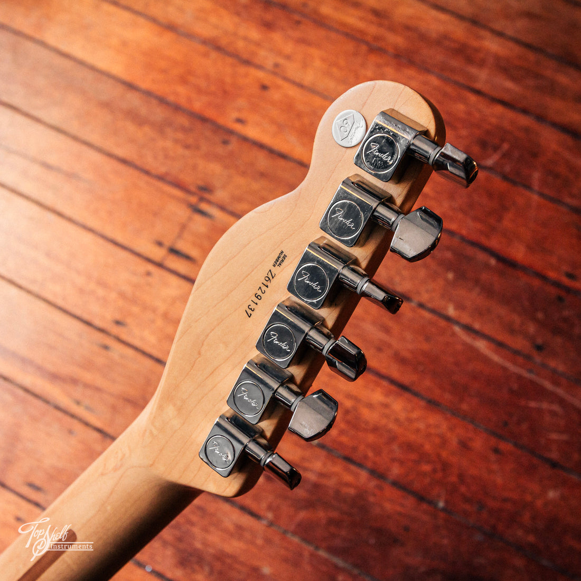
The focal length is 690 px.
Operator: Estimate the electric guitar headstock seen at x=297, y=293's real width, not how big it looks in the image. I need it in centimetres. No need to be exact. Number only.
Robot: 7
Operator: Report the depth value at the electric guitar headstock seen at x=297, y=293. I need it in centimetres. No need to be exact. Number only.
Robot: 25
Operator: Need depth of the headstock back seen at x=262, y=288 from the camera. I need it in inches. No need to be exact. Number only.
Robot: 10
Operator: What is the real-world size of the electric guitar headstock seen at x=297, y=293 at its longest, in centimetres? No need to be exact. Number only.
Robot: 17
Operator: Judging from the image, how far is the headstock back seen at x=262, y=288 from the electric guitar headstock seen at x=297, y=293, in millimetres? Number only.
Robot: 15
